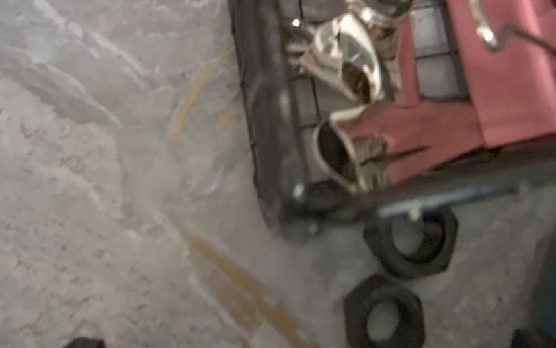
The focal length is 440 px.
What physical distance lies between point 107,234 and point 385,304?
0.072 meters

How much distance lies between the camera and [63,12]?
4.54 inches

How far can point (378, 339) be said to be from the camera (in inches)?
4.72

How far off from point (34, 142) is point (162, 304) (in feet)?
0.159

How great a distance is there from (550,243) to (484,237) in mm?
19

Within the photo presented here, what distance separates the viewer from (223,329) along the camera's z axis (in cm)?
11.7

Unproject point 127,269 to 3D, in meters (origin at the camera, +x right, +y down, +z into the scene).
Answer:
(-0.036, 0.021, 0.115)

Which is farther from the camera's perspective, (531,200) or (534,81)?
(531,200)

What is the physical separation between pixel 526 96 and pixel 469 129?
0.016m

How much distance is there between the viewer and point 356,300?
11.7 cm

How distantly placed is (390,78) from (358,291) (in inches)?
2.07

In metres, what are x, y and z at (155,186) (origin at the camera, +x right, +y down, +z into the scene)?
(-0.030, 0.002, 0.117)

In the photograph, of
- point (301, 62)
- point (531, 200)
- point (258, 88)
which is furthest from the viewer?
point (531, 200)

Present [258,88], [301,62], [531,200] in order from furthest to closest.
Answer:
[531,200]
[301,62]
[258,88]

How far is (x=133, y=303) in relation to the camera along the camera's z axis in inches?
4.54

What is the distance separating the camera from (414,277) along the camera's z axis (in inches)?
4.43

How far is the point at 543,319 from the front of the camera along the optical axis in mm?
116

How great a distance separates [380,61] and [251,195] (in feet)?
0.155

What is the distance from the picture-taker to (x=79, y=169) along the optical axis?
0.115 m

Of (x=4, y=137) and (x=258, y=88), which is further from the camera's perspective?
(x=4, y=137)

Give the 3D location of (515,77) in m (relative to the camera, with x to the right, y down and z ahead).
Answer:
(0.058, -0.022, 0.103)

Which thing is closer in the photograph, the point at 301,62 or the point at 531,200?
the point at 301,62

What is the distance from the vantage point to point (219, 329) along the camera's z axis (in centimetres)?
11.7
